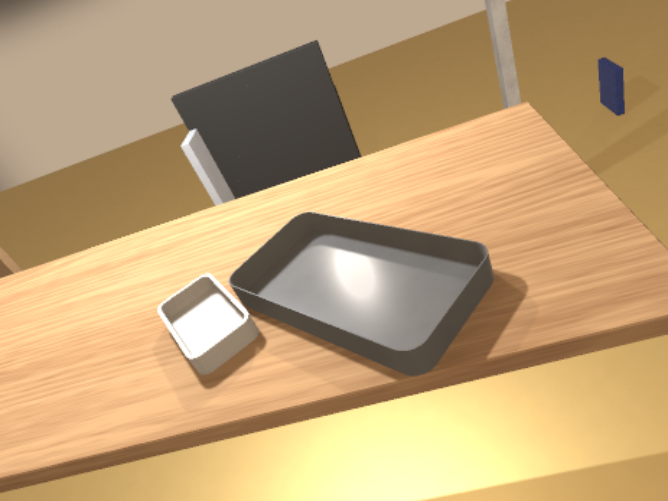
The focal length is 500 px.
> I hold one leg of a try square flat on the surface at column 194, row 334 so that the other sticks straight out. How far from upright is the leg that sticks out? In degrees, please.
0 degrees
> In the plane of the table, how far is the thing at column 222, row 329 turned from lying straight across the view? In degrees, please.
55 degrees
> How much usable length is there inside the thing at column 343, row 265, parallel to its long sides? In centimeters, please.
36 cm
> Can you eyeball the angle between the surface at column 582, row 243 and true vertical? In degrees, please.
90 degrees
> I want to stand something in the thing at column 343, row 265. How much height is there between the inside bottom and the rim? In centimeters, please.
4 cm
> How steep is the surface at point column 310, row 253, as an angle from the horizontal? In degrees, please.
0 degrees
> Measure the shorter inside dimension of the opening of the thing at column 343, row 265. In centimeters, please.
19 cm
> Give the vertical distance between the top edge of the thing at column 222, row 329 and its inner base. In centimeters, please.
3 cm
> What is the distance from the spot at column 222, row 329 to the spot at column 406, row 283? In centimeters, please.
28 cm
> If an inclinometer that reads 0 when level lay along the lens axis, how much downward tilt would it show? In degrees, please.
34 degrees
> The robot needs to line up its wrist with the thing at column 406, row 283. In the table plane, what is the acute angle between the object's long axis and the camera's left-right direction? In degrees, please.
41 degrees
